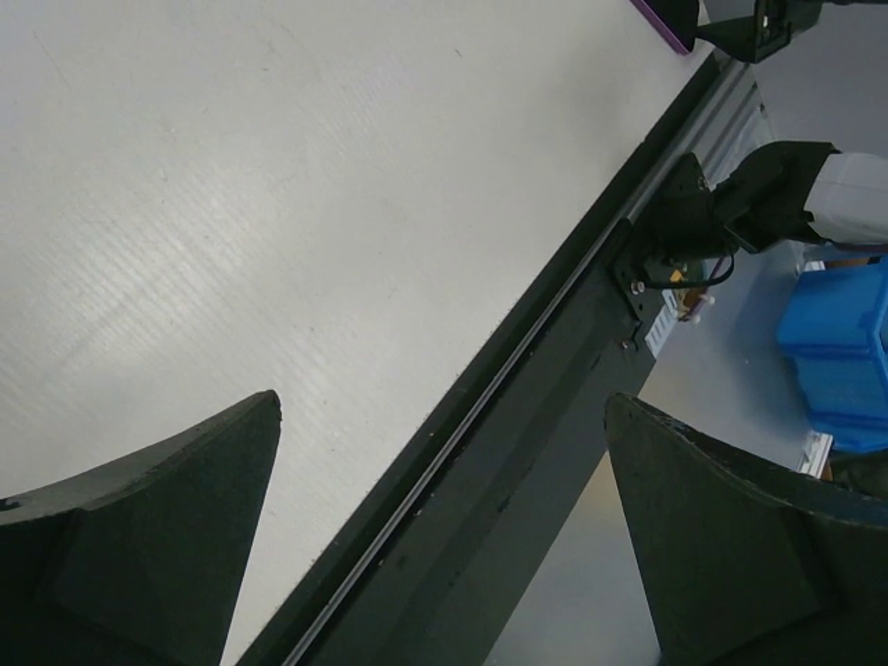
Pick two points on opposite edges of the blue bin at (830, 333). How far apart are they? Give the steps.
Real span ≈ 23.8 cm
Edge pixels: (832, 269), (832, 433)
Span in the image = 433 - 269 = 164 px
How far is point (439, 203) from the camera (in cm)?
37.5
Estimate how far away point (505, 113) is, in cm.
41.4
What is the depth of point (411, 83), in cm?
35.9
